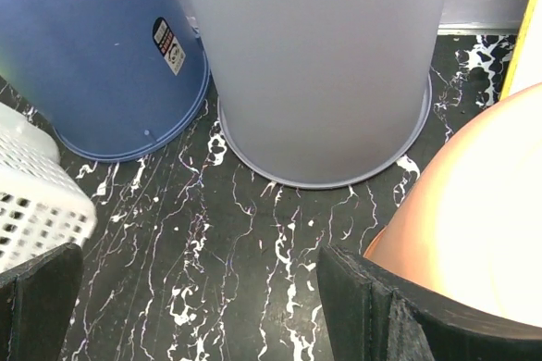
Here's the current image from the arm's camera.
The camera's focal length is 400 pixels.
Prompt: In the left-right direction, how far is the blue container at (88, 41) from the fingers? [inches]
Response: Laterally, the blue container at (88, 41) lies away from the gripper tips by 4.3 in to the left.

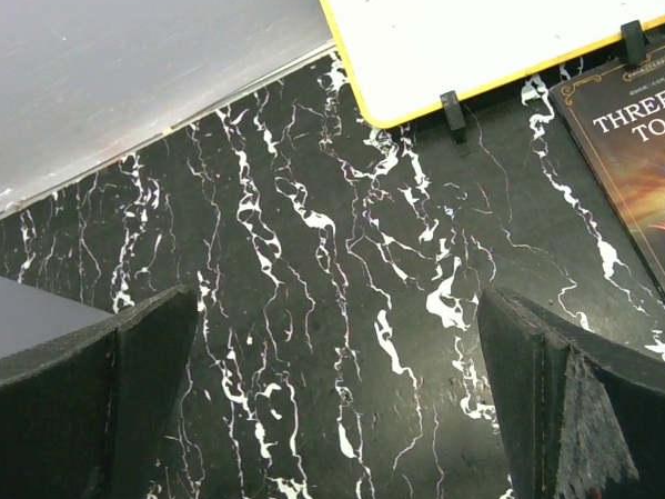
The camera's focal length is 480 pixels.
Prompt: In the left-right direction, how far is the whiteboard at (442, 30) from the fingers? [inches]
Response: Laterally, the whiteboard at (442, 30) lies away from the gripper tips by 3.1 in to the right.

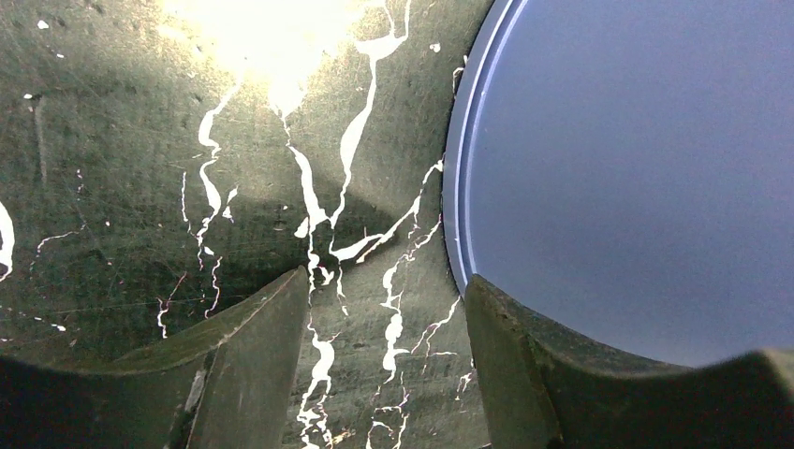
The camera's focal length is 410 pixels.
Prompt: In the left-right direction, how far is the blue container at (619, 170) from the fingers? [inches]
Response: Laterally, the blue container at (619, 170) lies away from the gripper tips by 3.0 in to the right.

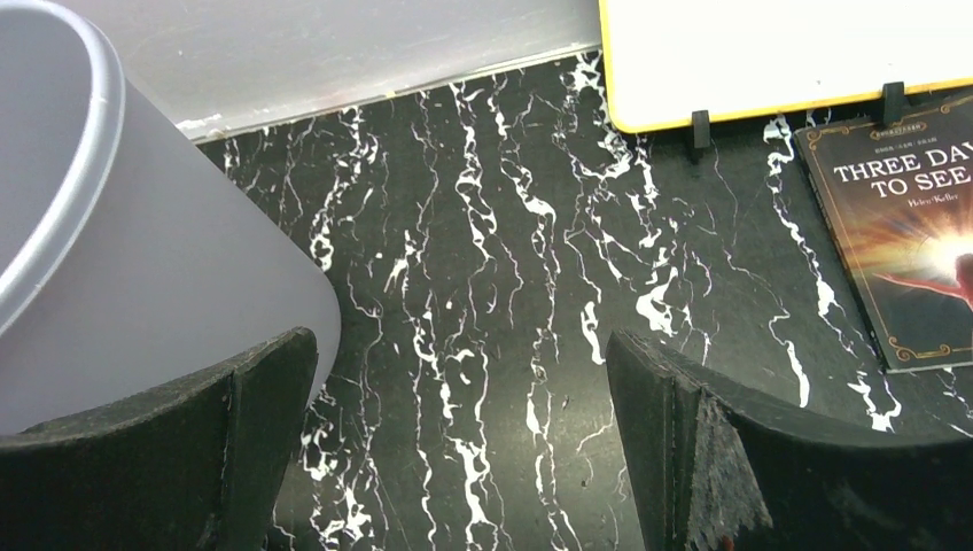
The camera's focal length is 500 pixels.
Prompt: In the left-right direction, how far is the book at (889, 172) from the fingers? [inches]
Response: Laterally, the book at (889, 172) lies away from the gripper tips by 13.1 in to the right.

